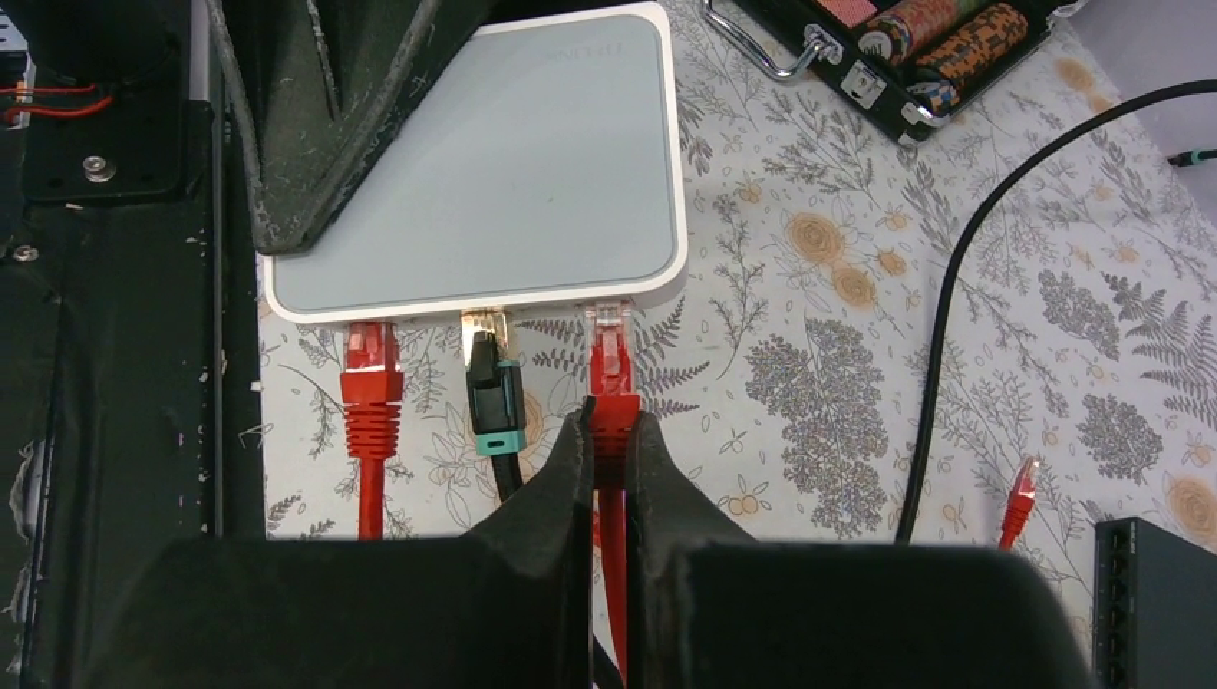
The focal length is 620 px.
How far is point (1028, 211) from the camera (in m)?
0.463
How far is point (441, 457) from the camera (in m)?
0.305
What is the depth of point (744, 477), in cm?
33.2
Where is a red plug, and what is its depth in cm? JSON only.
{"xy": [373, 381], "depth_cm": 15.3}
